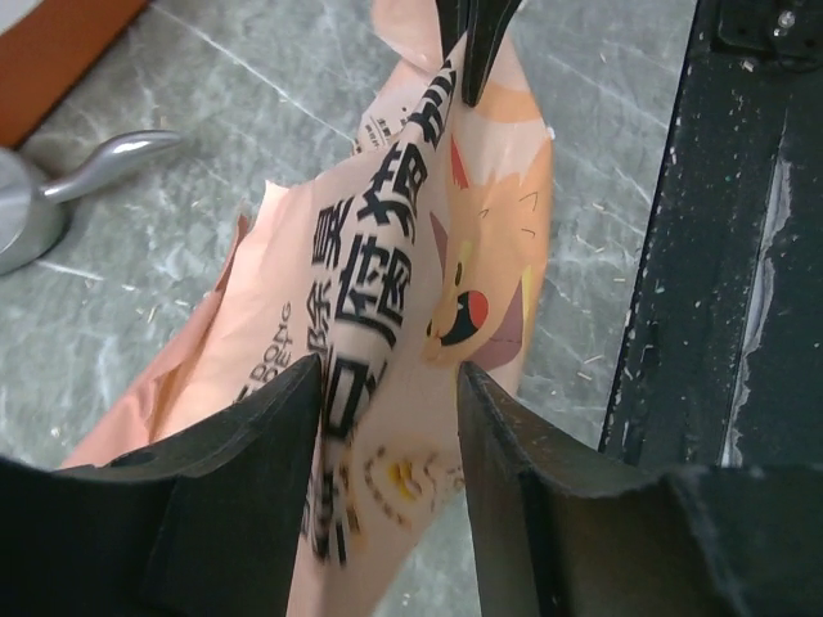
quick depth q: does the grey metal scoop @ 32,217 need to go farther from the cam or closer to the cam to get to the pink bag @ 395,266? closer
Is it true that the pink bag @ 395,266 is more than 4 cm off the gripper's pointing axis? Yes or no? no
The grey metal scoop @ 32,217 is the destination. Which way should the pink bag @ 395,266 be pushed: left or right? left
